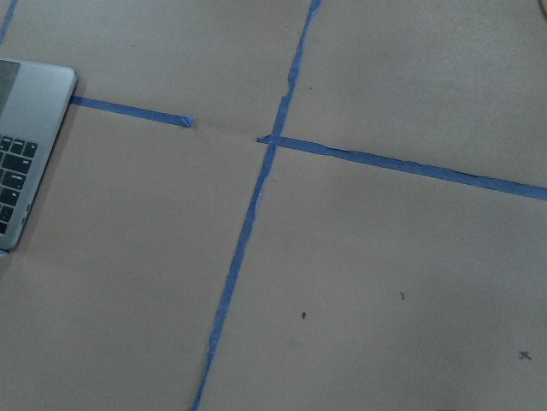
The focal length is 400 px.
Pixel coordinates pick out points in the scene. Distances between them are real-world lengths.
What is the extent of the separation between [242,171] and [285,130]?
5.7cm

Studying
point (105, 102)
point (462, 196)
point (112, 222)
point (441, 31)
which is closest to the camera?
point (462, 196)

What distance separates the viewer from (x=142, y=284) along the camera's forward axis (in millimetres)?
380

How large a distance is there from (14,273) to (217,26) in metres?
0.340

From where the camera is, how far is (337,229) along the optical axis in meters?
0.343

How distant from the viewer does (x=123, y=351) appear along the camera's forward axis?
37.1 centimetres

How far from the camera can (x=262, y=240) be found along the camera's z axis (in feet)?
1.176

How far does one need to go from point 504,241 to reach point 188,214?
0.899ft

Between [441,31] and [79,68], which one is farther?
[79,68]

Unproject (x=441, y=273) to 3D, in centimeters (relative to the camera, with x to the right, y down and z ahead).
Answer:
(13.3, 5.5, 31.5)

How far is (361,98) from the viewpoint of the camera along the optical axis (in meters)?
0.362

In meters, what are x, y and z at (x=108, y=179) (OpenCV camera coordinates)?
(-0.174, -0.026, 0.415)

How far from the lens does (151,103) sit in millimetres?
421

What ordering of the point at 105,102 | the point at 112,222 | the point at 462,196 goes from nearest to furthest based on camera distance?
the point at 462,196
the point at 112,222
the point at 105,102

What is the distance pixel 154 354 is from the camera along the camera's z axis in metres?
0.362

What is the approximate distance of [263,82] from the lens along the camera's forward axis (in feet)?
1.286

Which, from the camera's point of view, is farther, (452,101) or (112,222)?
(112,222)

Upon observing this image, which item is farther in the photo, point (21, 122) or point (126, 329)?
point (21, 122)

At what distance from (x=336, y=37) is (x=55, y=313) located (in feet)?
1.282

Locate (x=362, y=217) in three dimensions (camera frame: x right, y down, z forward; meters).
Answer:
(0.076, 0.011, 0.340)

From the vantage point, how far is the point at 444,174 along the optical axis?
33.0 cm

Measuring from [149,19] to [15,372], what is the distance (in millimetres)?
399

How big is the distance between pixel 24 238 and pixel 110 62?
0.709 feet
